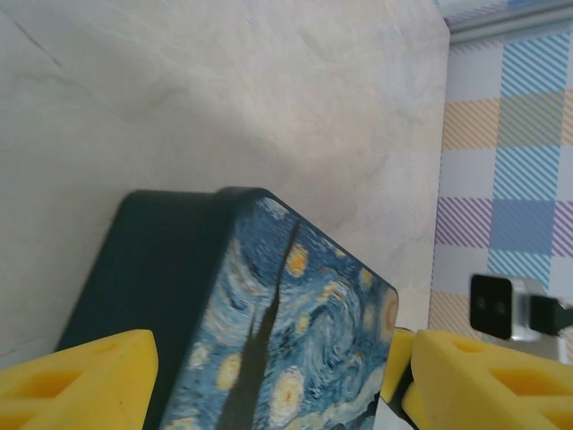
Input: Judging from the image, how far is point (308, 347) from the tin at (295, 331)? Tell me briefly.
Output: Estimated: 0.014 m.
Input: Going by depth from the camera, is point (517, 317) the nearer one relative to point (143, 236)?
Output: no
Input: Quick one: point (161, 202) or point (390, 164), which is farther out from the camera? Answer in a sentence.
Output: Point (390, 164) is deeper.
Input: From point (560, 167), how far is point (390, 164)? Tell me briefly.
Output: Straight line: 0.342 m.
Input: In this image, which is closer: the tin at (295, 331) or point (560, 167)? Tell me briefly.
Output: The tin at (295, 331), I think.
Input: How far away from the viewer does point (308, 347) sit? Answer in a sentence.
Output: The camera is 0.149 m from point (308, 347).
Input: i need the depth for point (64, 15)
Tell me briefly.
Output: Somewhere near 0.134 m.
